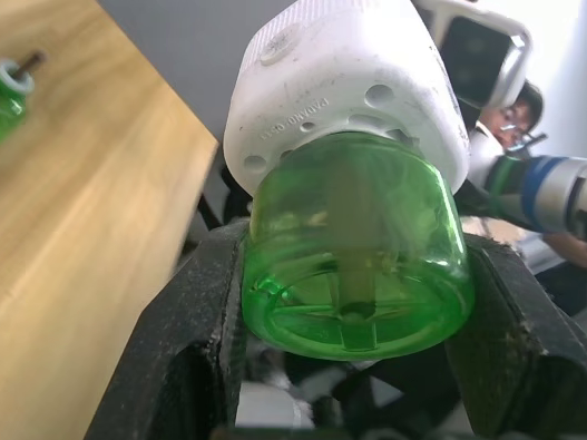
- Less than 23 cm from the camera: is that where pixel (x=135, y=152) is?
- no
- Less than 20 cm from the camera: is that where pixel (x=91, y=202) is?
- no
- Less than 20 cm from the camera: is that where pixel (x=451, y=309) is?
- yes
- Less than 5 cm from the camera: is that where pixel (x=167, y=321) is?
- no
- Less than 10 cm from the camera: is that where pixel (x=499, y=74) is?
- no
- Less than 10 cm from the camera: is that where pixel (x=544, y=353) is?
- yes
